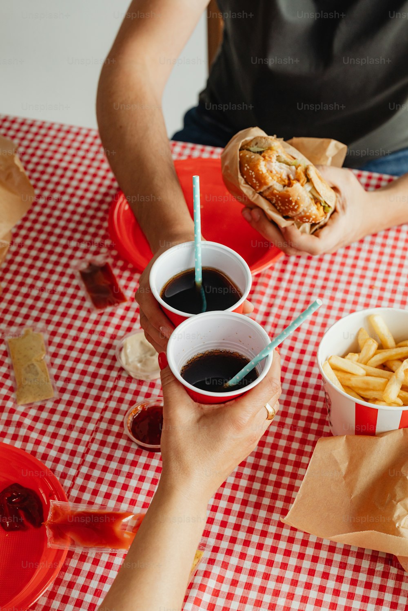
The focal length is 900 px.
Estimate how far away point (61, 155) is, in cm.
118.7
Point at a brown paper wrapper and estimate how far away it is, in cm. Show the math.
Pixel: (250, 194)
Edges: (223, 179), (344, 156)
Span in pixels = sqrt((344 - 223)^2 + (179 - 156)^2) = 123 px
Physical span ≈ 14.1 cm
Depth = focal length * physical span / span in pixels = 900 * 14.1 / 123 = 103.2 cm
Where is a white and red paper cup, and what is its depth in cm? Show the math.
Pixel: (218, 339)
Edges: (166, 354), (269, 339)
Span in pixels = sqrt((269 - 166)^2 + (354 - 339)^2) = 104 px
Physical span ≈ 9.0 cm
Depth = focal length * physical span / span in pixels = 900 * 9.0 / 104 = 77.9 cm
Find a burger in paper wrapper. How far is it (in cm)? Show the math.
Pixel: (276, 179)
Edges: (226, 145), (329, 216)
Span in pixels = sqrt((329 - 226)^2 + (216 - 145)^2) = 125 px
Physical span ≈ 14.0 cm
Depth = focal length * physical span / span in pixels = 900 * 14.0 / 125 = 100.8 cm
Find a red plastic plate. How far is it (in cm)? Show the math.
Pixel: (211, 218)
Edges: (109, 215), (281, 251)
Span in pixels = sqrt((281 - 109)^2 + (251 - 215)^2) = 176 px
Physical span ≈ 21.3 cm
Depth = focal length * physical span / span in pixels = 900 * 21.3 / 176 = 108.9 cm
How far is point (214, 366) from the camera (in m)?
0.797
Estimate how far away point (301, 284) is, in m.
1.047
